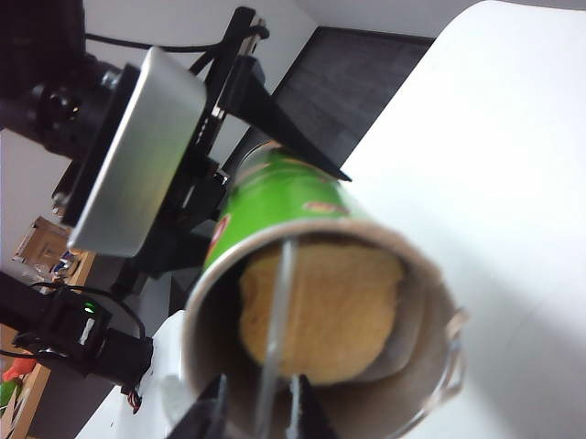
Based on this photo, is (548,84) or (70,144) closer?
(70,144)

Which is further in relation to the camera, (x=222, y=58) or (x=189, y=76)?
(x=222, y=58)

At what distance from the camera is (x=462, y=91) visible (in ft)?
1.43

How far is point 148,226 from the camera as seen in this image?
15.7cm

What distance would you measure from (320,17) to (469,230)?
301.5 centimetres

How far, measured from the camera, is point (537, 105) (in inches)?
13.62

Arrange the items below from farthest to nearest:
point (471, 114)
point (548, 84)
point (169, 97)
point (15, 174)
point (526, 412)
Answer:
point (15, 174) > point (471, 114) > point (548, 84) > point (526, 412) > point (169, 97)

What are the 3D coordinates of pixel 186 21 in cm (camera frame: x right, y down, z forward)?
(-74.1, -130.3, 277.0)

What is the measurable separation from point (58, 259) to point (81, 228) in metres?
2.37

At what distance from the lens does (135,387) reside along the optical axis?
1.723 ft

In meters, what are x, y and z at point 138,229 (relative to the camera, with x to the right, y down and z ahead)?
(-0.059, 0.004, 0.155)

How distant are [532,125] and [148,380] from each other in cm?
50.2

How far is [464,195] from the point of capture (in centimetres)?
36.2

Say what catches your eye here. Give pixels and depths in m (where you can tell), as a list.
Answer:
- white desk (495,183): 0.341 m
- chips (320,311)
- dark panel (357,82): 2.349 m
- tub (283,187)

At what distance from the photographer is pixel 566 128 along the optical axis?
31.4cm

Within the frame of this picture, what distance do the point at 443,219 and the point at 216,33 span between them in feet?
9.49

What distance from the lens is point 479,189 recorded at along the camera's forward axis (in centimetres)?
35.1

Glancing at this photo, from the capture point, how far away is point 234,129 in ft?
11.05
